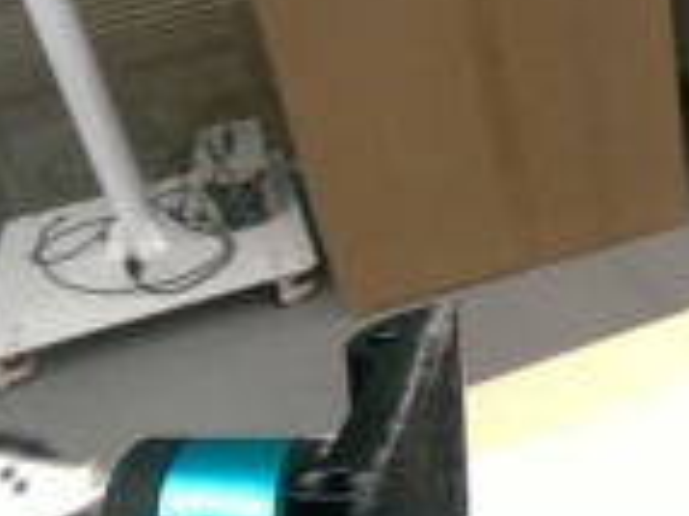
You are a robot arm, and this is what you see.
Operator: How far does the surface at (662, 204) lie from the point of view of this shot in meters?
Robot: Roughly 2.12 meters.
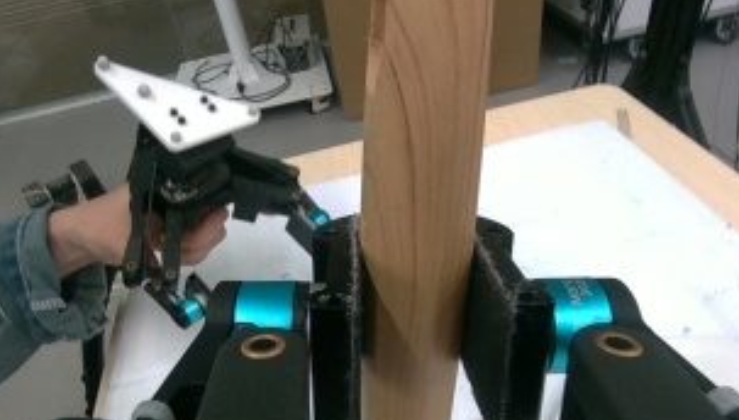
Operator: How far does the surface at (135, 401) lie from the point of view of this shot in meters?
Robot: Roughly 0.38 meters.
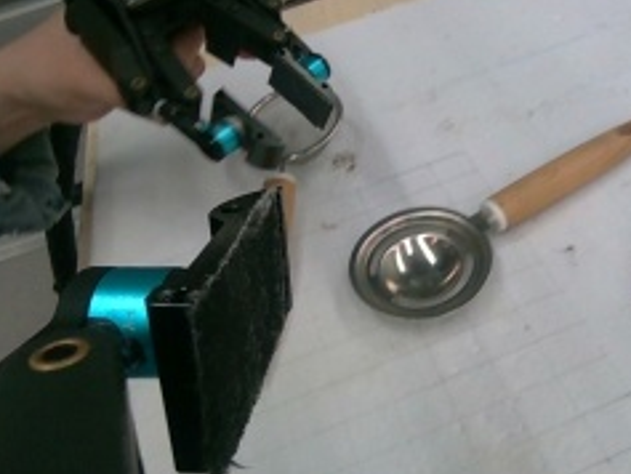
Operator: How far does the surface at (318, 411) lie from the point of view of this shot in meters?
Robot: Roughly 0.27 meters.
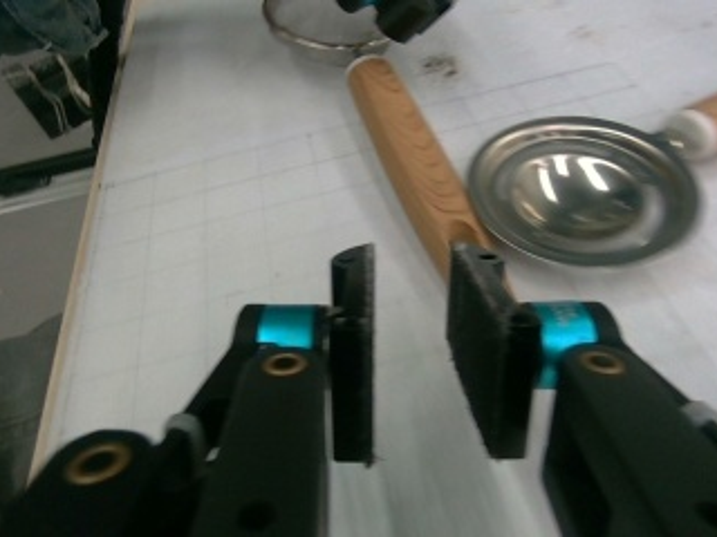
Operator: How far does the surface at (482, 209) lie from the point of view of this shot in meters?
Robot: Roughly 0.16 meters.
